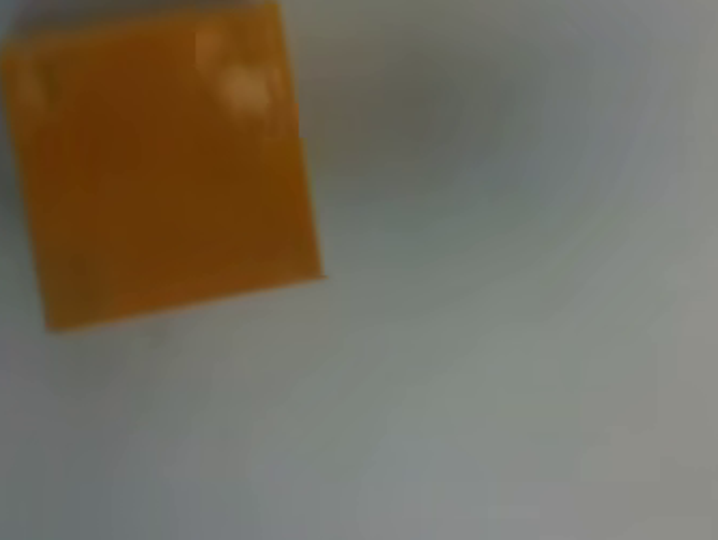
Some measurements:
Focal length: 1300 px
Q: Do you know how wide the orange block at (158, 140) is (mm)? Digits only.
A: 40
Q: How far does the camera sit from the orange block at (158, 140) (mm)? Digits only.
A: 185
